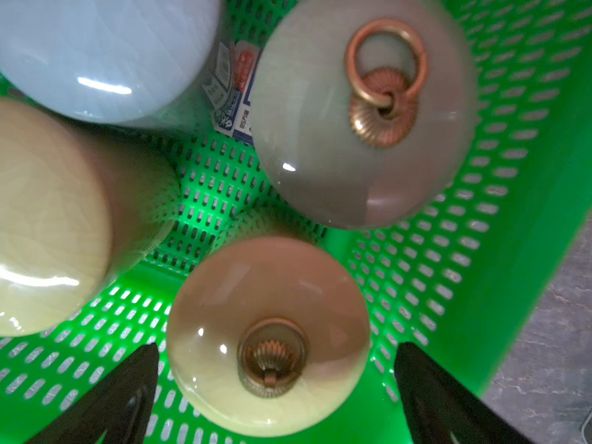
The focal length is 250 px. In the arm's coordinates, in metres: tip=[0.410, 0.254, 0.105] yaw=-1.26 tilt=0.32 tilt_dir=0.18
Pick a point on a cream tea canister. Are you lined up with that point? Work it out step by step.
Cream tea canister: pixel (268, 334)
Going straight down, the gripper lands at: (274, 360)
Offset right in the image ≈ -0.002 m
Offset up in the image ≈ 0.015 m
Image right, in the arm's axes = (cos(yaw), sin(yaw)) = (cos(-1.26), sin(-1.26)) = (0.306, -0.952)
Image up, in the arm's axes = (-sin(yaw), cos(yaw)) = (0.952, 0.306)
Move = offset right * image right + offset up * image up = -0.002 * (0.306, -0.952) + 0.015 * (0.952, 0.306) = (0.014, 0.006) m
New position = tip + move = (0.410, 0.254) + (0.014, 0.006) = (0.424, 0.260) m
Distance to move = sqrt(0.014^2 + 0.006^2) = 0.015 m
Lined up (within 0.02 m)? 0.015 < 0.02, so yes
